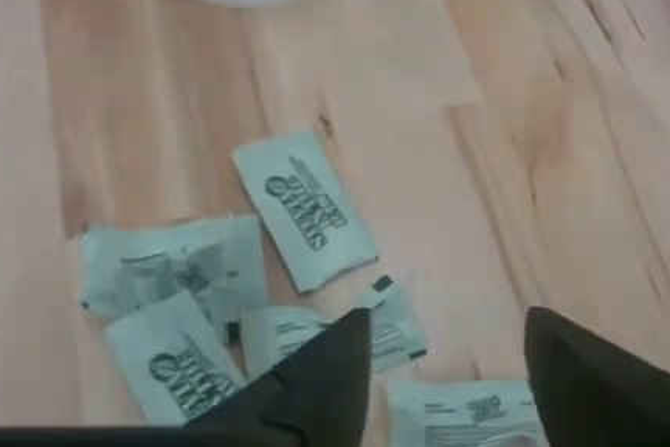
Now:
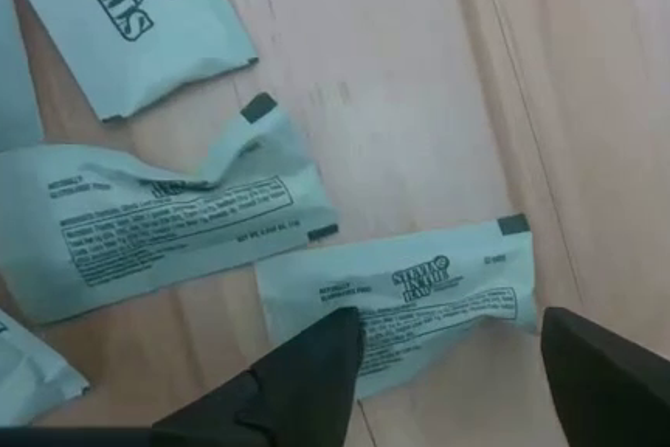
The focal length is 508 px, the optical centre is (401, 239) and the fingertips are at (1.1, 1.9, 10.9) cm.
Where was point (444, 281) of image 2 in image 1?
[496, 412]
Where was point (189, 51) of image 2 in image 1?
[345, 254]
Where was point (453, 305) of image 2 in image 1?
[502, 428]
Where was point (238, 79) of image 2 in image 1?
[369, 267]
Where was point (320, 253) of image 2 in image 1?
[425, 385]
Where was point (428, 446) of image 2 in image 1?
out of view
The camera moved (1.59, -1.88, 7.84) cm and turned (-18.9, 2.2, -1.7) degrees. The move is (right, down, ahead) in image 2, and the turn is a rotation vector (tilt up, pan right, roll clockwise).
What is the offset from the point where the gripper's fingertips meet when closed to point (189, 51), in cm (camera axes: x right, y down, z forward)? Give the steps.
Same point in image 1: (345, 254)
Lens distortion: small
Corrected for the turn = (345, 254) rotated by (18.9, -2.2, 1.7) degrees = (324, 79)
Shift in x = 324 - 189 = 135 px
Pixels from centre = 324 - 401 = -77 px
Depth = (focal length * move right - pixels from centre * move ahead) / shift = (508 * 1.59 - (-77) * 7.84) / 135 = (807.72 - (-603.68)) / 135 = 1411.4 / 135 = 10.5 cm
Right of the camera = (x - centre x) * depth / focal length = (189 - 401) * 10.5 / 508 = -4.4 cm
Down from the camera = (y - centre y) * depth / focal length = (51 - 239) * 10.5 / 508 = -3.9 cm
Offset = (right, down, depth) - fingertips = (-4.4, -3.9, 10.5) - (1.1, 1.9, 10.9) = (-5.5, -5.8, -0.4) cm
Would the fingertips close on that exact spot? no
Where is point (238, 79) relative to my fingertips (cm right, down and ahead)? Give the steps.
Same point in image 1: (369, 267)
Lens distortion: small
Corrected for the turn = (369, 267) rotated by (18.9, -2.2, 1.7) degrees = (349, 94)
Shift in x = 349 - 238 = 111 px
Pixels from centre = 349 - 401 = -52 px
Depth = (focal length * move right - pixels from centre * move ahead) / shift = (508 * 1.59 - (-52) * 7.84) / 111 = (807.72 - (-407.68)) / 111 = 1215.4 / 111 = 10.9 cm
Right of the camera = (x - centre x) * depth / focal length = (238 - 401) * 10.9 / 508 = -3.5 cm
Down from the camera = (y - centre y) * depth / focal length = (79 - 239) * 10.9 / 508 = -3.4 cm
Offset = (right, down, depth) - fingertips = (-3.5, -3.4, 10.9) - (1.1, 1.9, 10.9) = (-4.6, -5.3, 0.0) cm
Would the fingertips close on that exact spot? no
